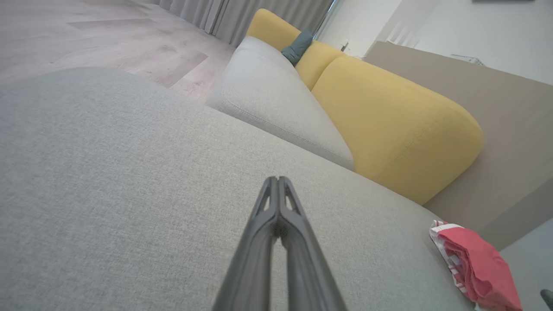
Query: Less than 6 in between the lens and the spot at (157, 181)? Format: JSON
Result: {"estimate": false}
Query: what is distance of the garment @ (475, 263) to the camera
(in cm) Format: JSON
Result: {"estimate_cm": 34}
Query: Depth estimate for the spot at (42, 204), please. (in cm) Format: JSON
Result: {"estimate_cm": 16}
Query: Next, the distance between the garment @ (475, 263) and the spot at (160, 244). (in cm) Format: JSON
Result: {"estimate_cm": 48}
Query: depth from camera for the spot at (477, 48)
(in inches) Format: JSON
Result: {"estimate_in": 46}
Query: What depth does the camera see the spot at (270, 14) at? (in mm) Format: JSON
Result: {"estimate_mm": 2497}
